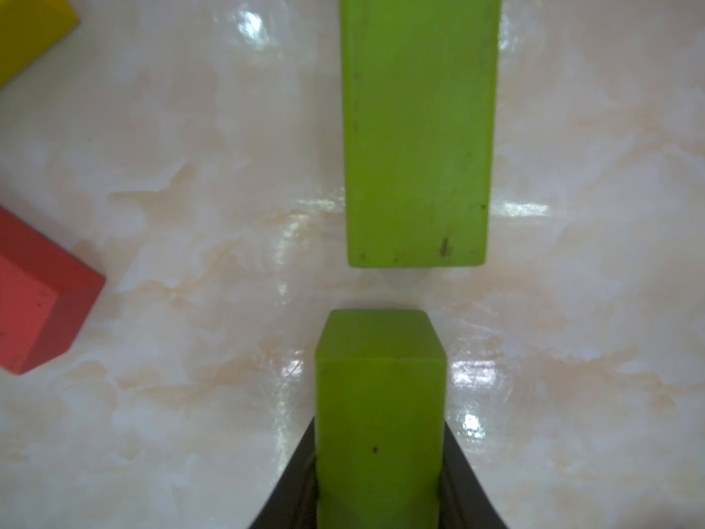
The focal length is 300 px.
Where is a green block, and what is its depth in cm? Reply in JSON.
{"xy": [372, 437], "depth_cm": 6.7}
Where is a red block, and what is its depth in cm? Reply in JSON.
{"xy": [28, 291], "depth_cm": 8.1}
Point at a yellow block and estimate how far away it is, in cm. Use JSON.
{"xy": [28, 24], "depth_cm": 7.3}
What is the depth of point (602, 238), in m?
0.09
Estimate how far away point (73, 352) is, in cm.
10.1
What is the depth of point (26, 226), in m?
0.09
